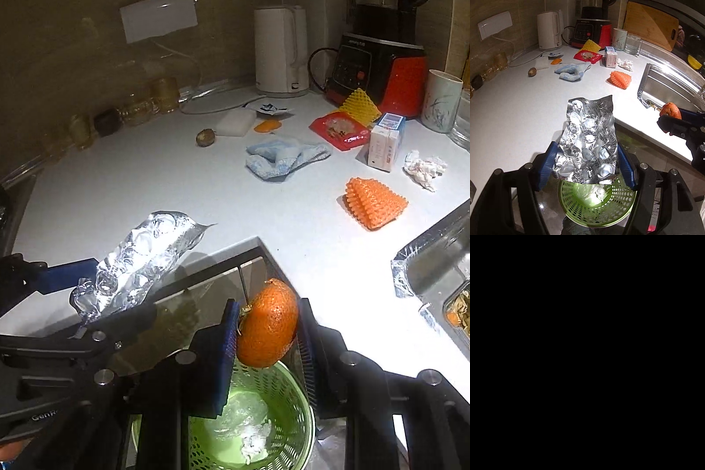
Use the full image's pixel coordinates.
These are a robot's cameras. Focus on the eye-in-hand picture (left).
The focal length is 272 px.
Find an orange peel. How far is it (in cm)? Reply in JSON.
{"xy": [267, 324], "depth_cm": 10.7}
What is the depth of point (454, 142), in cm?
47.3
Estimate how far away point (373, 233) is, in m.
0.313
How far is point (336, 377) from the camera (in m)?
0.072
